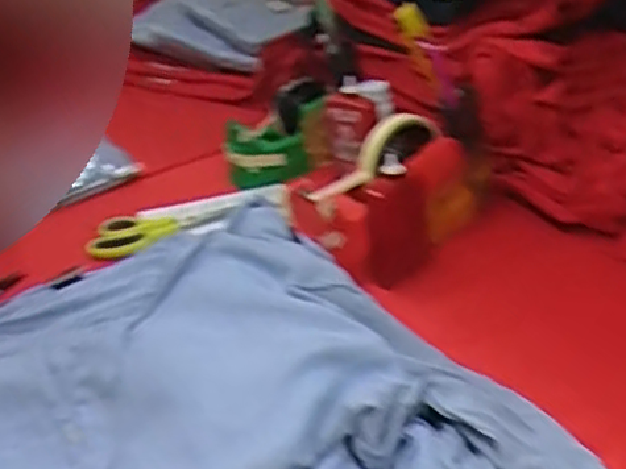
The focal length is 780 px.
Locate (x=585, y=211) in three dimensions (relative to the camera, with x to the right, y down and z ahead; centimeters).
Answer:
(24.9, -2.1, 71.1)

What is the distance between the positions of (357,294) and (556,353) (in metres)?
0.177

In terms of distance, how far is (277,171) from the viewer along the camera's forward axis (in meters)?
0.893

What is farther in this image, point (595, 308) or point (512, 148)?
point (512, 148)

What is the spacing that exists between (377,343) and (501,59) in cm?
32.8

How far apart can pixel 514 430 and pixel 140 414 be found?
0.245m

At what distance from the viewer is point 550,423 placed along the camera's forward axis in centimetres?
53.3

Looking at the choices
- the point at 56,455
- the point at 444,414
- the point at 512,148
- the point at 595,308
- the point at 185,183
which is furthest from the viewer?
the point at 185,183

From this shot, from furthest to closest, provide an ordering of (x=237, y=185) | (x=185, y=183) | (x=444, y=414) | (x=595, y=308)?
(x=185, y=183), (x=237, y=185), (x=595, y=308), (x=444, y=414)

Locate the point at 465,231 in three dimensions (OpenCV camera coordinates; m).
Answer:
(0.148, -0.003, 0.755)

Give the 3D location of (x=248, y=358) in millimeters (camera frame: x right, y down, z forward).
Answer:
(-43, 83, 521)

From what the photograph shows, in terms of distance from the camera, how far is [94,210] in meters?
0.890

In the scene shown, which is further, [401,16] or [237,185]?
[237,185]

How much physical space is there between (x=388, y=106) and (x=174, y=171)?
287mm

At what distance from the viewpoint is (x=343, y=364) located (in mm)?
507

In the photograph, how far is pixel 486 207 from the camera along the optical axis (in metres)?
0.776

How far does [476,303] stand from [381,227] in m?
0.109

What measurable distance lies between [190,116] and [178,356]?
0.531 metres

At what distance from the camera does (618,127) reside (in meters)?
0.659

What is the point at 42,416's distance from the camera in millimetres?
548

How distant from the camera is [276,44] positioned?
1.117 m

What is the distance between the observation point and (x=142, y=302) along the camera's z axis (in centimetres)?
58.7

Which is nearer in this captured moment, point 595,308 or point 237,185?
point 595,308
